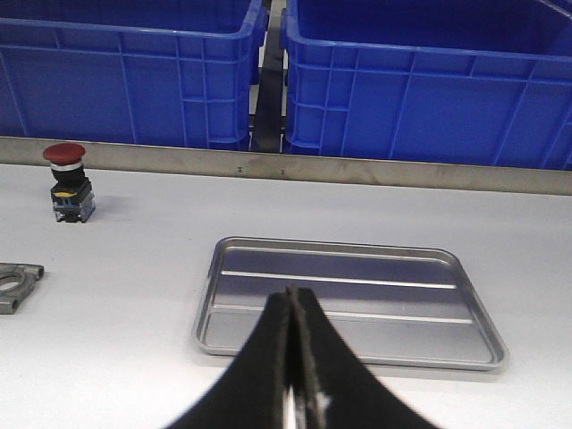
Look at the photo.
from the fingertips, is the tray @ (349,299) under 0.1 meters away No.
